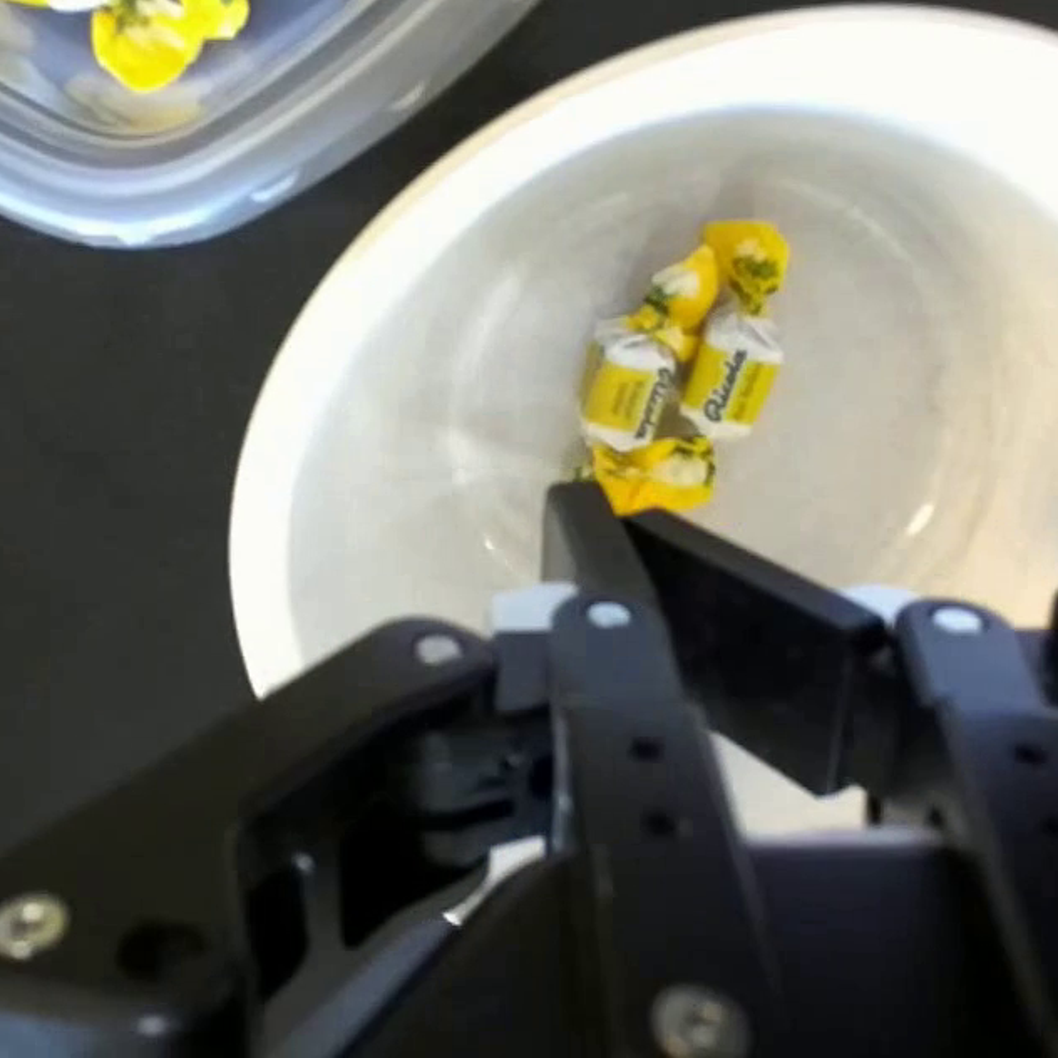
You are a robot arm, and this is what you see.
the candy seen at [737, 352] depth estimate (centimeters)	22.1
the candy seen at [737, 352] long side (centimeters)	2.3
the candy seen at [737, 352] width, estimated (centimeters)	1.5
